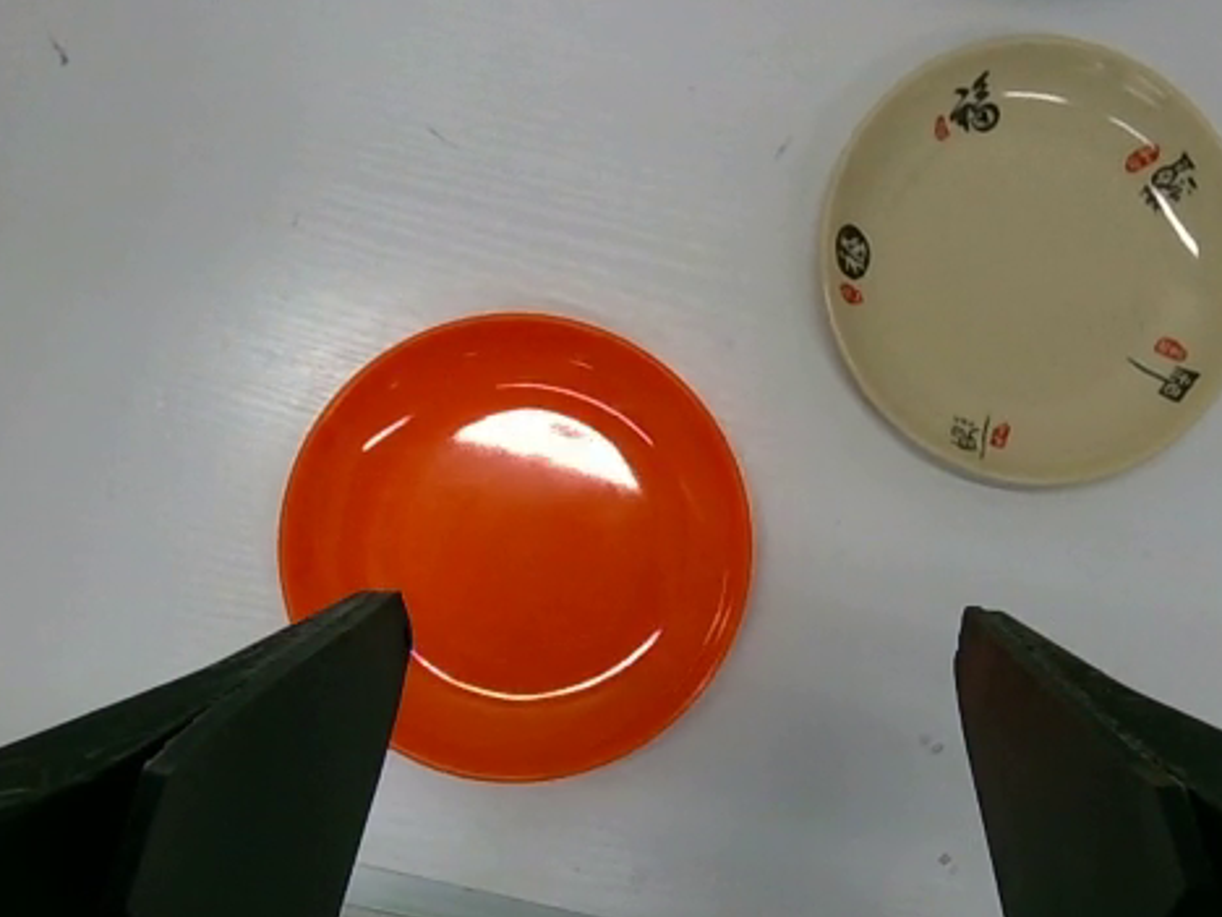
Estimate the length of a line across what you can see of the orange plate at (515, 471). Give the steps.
Physical size ≈ 14.9 cm
Edge pixels: (377, 361), (666, 721)
Apparent size = √((666 - 377)² + (721 - 361)²) = 462 px
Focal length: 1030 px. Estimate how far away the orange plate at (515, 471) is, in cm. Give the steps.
Distance = focal length × physical size / apparent size = 1030 × 14.9 / 462 = 33.2 cm
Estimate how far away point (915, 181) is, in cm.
35.4
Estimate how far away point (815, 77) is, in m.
0.352
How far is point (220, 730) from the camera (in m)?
0.096
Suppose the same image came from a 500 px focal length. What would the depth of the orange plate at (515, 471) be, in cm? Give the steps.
Distance = focal length × physical size / apparent size = 500 × 14.9 / 462 = 16.1 cm
